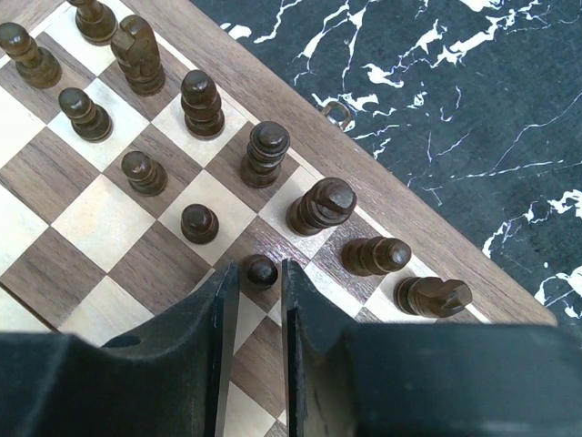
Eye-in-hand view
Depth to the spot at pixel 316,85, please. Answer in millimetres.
211 millimetres or so.
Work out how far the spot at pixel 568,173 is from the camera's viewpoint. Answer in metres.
0.23 metres or so.
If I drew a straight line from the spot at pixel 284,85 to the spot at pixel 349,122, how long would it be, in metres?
~0.05 metres
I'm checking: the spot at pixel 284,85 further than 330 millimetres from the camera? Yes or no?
No
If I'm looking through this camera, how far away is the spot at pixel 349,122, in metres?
It's roughly 0.21 metres from the lens.
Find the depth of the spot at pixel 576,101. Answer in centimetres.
24 centimetres from the camera.
